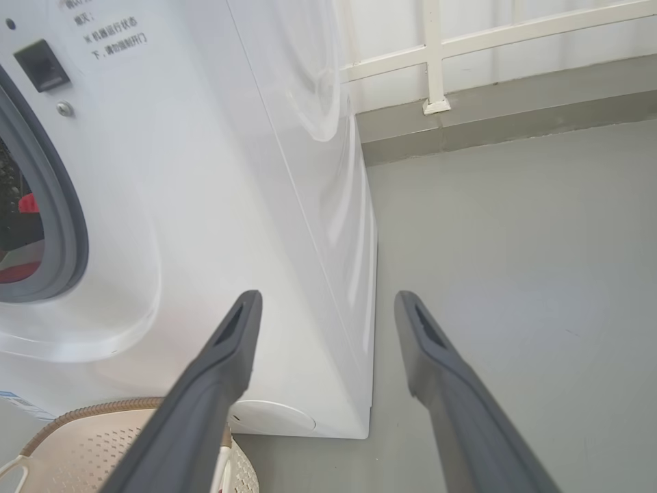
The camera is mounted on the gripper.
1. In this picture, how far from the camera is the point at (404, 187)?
80.3 centimetres.
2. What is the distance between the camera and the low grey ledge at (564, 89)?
79.6 centimetres.
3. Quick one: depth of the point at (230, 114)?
15.1 centimetres.
